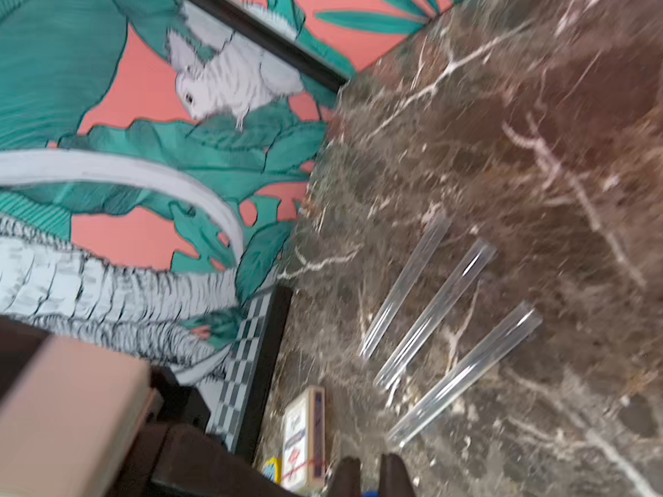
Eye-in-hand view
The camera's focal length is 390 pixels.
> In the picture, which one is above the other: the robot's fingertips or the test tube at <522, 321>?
In the picture, the test tube at <522, 321> is above the robot's fingertips.
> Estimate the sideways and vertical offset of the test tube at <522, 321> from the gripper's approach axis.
It's 0.094 m to the right and 0.055 m down in the gripper's frame.
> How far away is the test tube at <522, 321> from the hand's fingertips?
It's 0.169 m.
